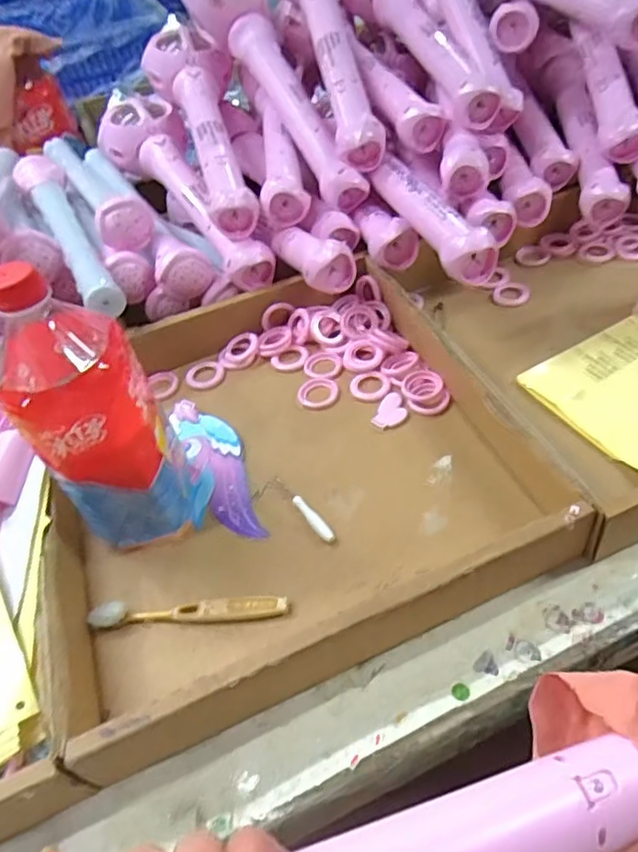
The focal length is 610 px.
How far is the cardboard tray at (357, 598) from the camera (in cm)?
49.6
